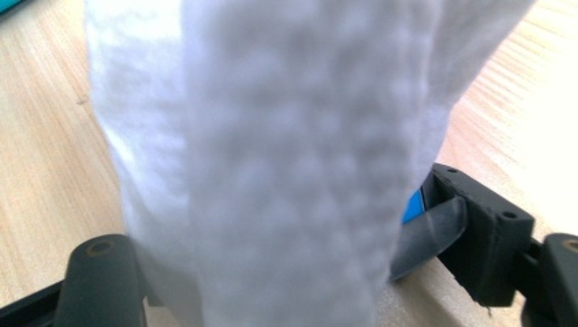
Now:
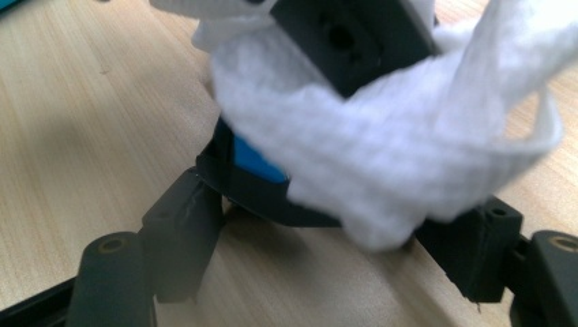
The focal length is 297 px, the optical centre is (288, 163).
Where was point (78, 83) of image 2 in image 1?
[53, 116]
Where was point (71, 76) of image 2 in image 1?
[45, 109]
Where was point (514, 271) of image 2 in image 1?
on the gripper
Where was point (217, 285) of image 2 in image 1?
out of view
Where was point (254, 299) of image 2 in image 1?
out of view
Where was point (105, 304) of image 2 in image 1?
on the gripper
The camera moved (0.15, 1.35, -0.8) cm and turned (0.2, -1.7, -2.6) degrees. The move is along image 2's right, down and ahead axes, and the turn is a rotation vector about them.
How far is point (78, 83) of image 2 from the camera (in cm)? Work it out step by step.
Same point in image 1: (53, 116)
Lens distortion: small
Without the rotation = (53, 116) rotated by (-0.2, 1.7, 2.6) degrees = (69, 108)
Shift in y = 108 − 83 = 25 px
Pixels from centre = 108 − 163 = -55 px
Depth = (focal length × move down − pixels from centre × move ahead) / shift = (297 × 1.35 − (-55) × (-0.8)) / 25 = (400.95 − 44) / 25 = 356.95 / 25 = 14.3 cm
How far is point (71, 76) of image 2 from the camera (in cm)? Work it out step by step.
Same point in image 1: (45, 109)
Lens distortion: small
Without the rotation = (45, 109) rotated by (-0.2, 1.7, 2.6) degrees = (62, 101)
Shift in y = 101 − 76 = 25 px
Pixels from centre = 101 − 163 = -62 px
Depth = (focal length × move down − pixels from centre × move ahead) / shift = (297 × 1.35 − (-62) × (-0.8)) / 25 = (400.95 − 49.6) / 25 = 351.35 / 25 = 14.1 cm
